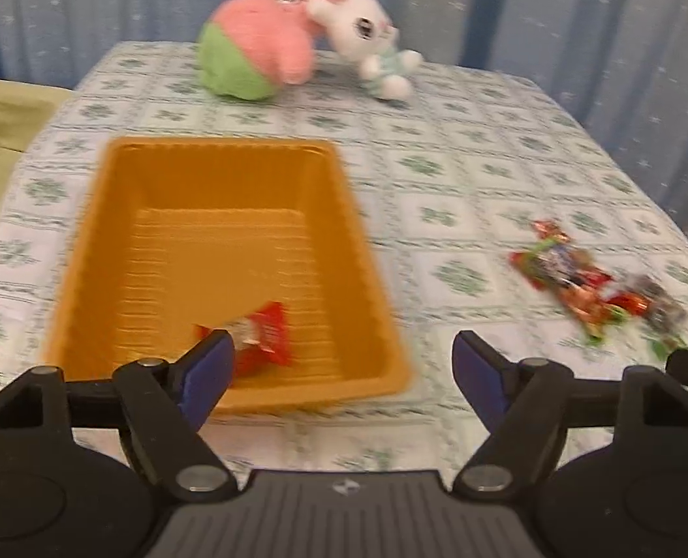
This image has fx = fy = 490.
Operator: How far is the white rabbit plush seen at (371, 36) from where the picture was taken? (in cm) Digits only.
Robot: 59.3
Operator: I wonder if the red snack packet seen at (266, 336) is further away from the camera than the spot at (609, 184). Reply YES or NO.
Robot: NO
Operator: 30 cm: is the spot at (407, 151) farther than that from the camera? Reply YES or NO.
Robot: YES
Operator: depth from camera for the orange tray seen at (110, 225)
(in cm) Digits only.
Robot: 35.4
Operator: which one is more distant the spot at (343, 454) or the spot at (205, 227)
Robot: spot at (205, 227)
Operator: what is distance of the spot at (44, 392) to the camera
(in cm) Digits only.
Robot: 8.0
